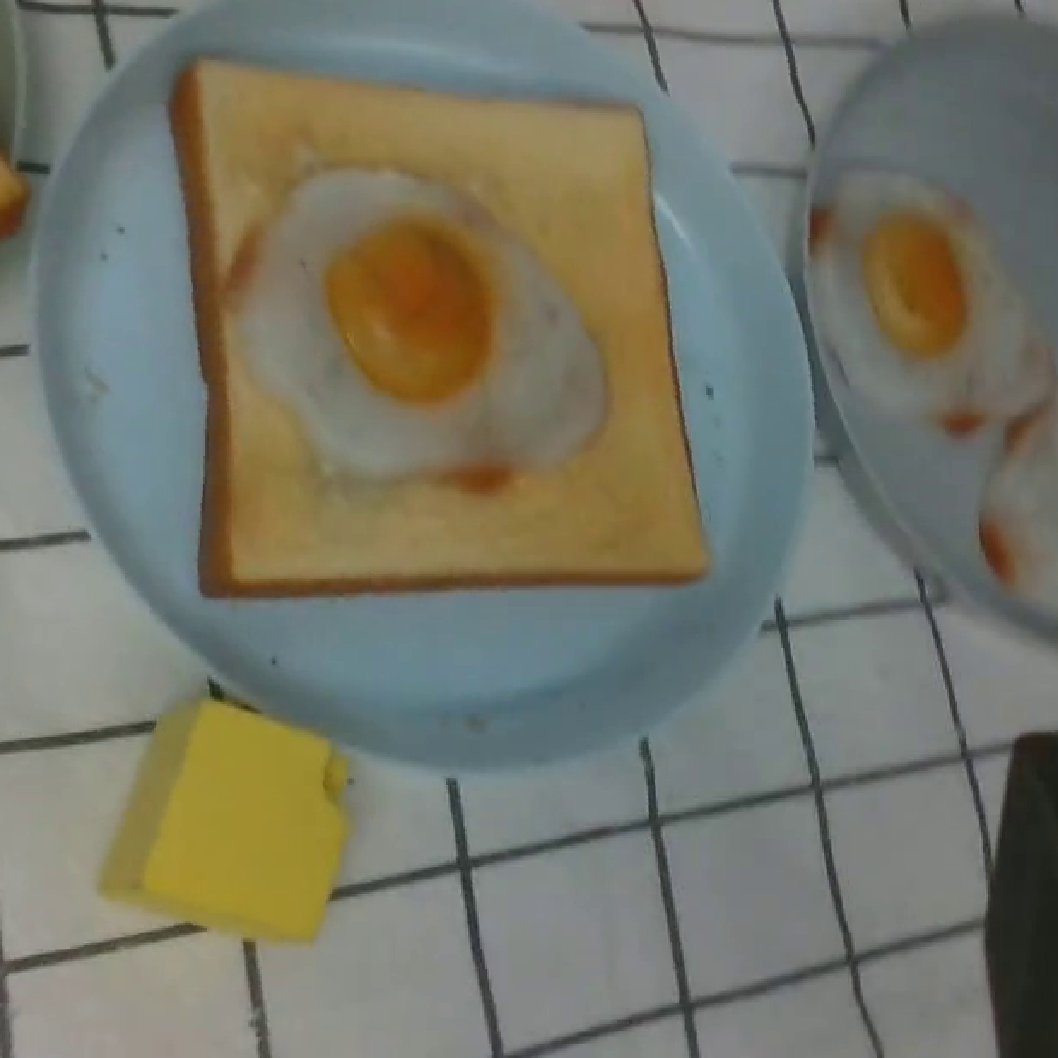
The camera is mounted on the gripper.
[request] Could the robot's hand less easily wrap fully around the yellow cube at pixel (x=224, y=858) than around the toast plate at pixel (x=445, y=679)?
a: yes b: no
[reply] b
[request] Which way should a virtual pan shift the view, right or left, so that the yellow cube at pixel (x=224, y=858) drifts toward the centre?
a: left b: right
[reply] a
